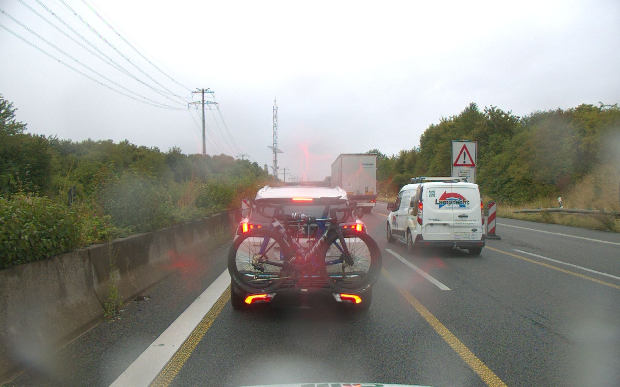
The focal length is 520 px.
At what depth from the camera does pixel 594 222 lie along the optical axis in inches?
897

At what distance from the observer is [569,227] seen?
2331 cm

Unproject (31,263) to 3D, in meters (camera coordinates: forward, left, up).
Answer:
(4.90, 2.67, -0.66)

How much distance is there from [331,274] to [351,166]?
30571 mm

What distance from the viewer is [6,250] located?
14.7 feet

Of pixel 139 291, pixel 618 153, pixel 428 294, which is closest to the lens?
pixel 139 291

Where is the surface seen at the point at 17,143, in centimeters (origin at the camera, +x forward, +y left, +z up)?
(3978, 2270, 340)

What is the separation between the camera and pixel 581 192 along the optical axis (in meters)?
34.0

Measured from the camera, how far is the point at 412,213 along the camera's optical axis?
1313 cm

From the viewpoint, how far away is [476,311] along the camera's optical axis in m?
6.67

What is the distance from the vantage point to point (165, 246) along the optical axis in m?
9.38

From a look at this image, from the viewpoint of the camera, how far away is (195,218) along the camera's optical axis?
39.4 feet

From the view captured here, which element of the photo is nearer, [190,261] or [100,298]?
[100,298]

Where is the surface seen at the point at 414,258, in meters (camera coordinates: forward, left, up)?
(12.11, -2.30, -1.51)

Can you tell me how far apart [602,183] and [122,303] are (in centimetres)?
3357

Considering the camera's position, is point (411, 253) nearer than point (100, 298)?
No

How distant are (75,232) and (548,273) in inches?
330

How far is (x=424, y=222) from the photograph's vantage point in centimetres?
1218

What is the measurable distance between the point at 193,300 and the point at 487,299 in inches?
165

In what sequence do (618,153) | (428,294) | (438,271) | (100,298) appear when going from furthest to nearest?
(618,153) > (438,271) > (428,294) > (100,298)

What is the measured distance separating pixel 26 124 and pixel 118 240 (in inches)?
1549

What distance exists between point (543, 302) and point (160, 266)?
6041 millimetres

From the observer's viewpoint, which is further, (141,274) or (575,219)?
(575,219)
